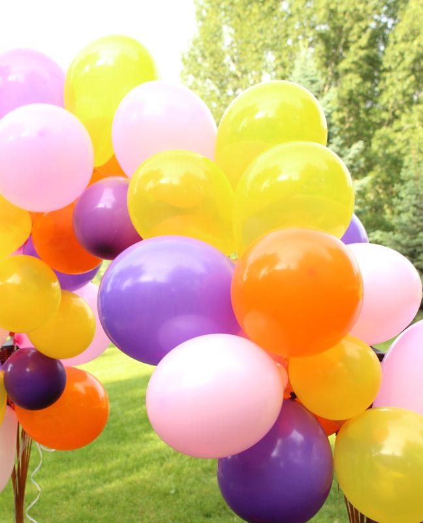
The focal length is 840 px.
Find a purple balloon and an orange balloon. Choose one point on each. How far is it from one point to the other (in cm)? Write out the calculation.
Purple balloon: at (165, 296), depth ≈ 158.9 cm
Orange balloon: at (296, 291), depth ≈ 149.8 cm
Offset across the image ≈ 24.0 cm
Depth offset = 158.9 - 149.8 = 9.1 cm
Total distance = √(offset across the image² + depth offset²) = √(24.0² + 9.1²) = 25.7 cm
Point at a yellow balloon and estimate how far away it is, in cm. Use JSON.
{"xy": [105, 85], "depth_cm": 195.5}
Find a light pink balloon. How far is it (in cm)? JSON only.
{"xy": [214, 395], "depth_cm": 147.0}
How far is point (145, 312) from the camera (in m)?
1.589
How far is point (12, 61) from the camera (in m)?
2.065
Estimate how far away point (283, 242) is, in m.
1.533
